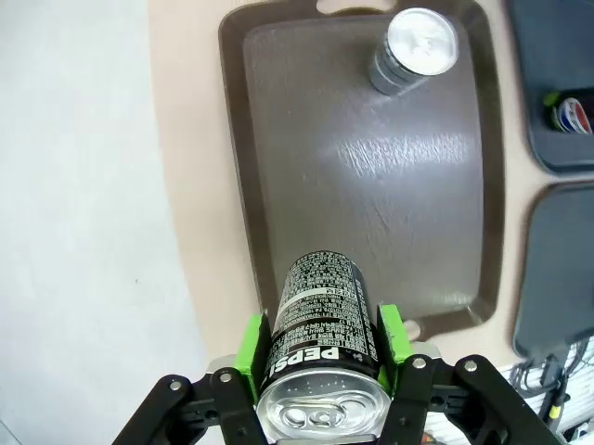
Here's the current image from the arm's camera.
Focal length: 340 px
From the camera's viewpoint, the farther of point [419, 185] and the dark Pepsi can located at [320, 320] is point [419, 185].
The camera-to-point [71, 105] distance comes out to 0.34 meters.
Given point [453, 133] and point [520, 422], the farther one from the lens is point [453, 133].
